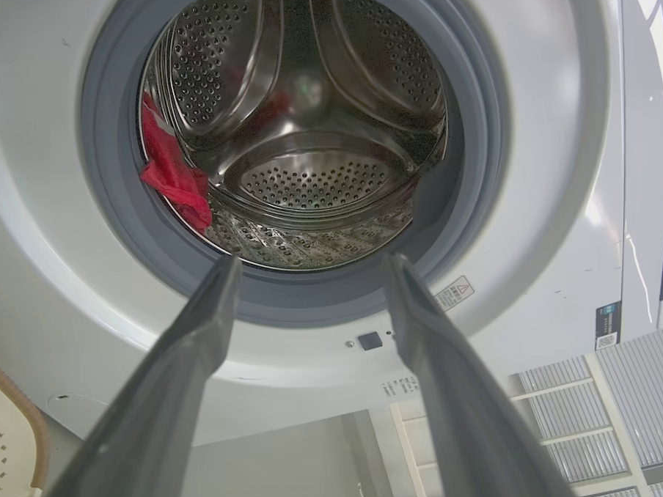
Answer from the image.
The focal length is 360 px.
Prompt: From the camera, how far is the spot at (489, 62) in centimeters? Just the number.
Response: 25.7

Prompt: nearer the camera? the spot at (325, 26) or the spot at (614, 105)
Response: spot at (614, 105)

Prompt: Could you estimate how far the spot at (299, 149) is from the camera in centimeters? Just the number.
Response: 67.7

